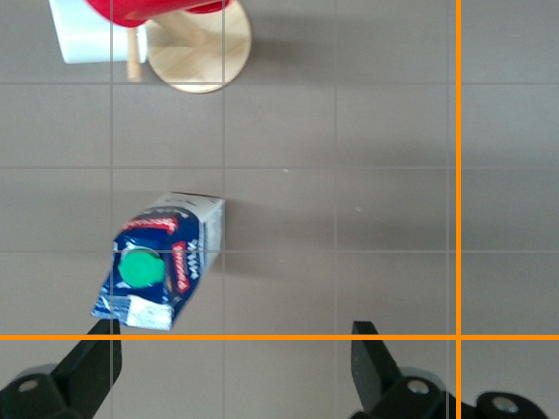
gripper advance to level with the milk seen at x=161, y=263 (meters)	0.158
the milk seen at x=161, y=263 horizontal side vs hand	left
